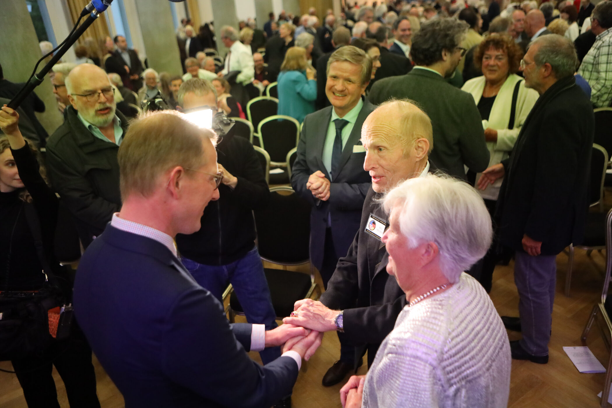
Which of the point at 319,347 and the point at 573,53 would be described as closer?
the point at 573,53

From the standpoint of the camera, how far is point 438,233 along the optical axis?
1012 millimetres

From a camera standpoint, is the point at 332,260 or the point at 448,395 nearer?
the point at 448,395

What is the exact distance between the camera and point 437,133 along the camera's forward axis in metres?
2.26

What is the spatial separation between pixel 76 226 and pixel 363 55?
182 centimetres

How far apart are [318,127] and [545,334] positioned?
173 cm

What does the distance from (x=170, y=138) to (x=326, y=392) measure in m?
1.87

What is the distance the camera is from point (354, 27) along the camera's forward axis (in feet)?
21.4

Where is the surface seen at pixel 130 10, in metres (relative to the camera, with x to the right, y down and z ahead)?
(-5.24, -5.80, 12.52)

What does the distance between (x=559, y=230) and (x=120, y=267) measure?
207cm

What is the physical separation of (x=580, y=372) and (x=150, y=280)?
248cm

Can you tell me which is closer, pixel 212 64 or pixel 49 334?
pixel 49 334

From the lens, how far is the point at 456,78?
3988 millimetres

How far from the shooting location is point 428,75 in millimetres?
2342

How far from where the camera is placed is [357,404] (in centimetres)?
125

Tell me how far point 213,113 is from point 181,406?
1400mm

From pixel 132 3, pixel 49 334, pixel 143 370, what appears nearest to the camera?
pixel 143 370

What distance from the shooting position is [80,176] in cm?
212

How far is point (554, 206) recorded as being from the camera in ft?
6.77

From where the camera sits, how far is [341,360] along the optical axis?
2.43 metres

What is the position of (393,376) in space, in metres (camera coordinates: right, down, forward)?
(0.20, 0.40, 0.97)

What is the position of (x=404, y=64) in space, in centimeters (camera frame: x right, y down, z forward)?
(110, -156, 468)

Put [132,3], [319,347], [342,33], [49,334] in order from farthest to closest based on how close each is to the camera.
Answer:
[132,3], [342,33], [319,347], [49,334]
